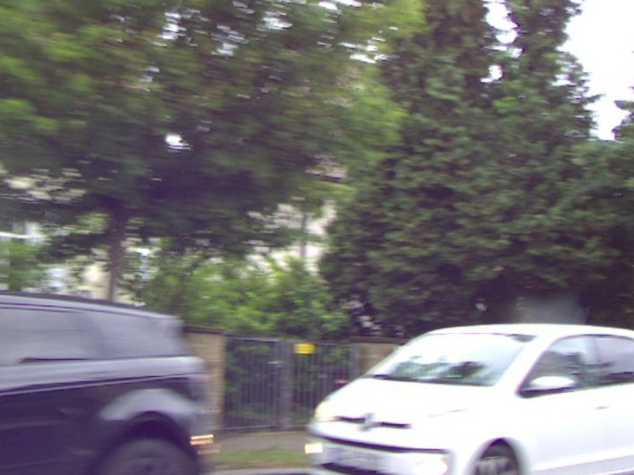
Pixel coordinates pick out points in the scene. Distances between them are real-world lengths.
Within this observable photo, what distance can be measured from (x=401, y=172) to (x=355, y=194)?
0.91 metres

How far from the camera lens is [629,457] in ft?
26.7

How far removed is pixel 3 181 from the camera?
8.33m

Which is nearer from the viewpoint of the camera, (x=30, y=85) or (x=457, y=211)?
(x=30, y=85)

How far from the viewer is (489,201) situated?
15585 mm

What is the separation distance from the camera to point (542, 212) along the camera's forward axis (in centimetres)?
1531

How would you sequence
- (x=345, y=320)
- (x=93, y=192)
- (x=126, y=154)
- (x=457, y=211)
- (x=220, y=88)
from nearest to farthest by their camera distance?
(x=126, y=154) < (x=220, y=88) < (x=93, y=192) < (x=457, y=211) < (x=345, y=320)

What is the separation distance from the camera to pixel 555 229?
16.3 m

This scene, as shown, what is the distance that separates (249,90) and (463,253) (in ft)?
26.6

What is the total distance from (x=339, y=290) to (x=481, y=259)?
10.4 ft

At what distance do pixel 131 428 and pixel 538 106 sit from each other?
1323cm

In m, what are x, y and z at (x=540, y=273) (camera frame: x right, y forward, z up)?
(3.85, 16.92, -0.66)

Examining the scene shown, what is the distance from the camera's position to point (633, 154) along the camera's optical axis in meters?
15.6

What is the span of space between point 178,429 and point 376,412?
187 cm

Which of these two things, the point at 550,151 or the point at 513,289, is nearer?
the point at 550,151

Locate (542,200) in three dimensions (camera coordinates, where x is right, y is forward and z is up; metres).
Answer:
(3.54, 15.51, 0.55)

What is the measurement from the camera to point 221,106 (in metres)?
9.24

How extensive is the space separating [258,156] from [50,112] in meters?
2.17

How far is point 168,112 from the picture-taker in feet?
28.1

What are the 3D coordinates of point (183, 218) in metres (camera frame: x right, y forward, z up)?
(-1.39, 9.14, 0.20)

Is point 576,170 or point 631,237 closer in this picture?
point 631,237

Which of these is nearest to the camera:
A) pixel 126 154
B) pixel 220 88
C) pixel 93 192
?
pixel 126 154

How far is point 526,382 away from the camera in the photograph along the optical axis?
23.9 feet
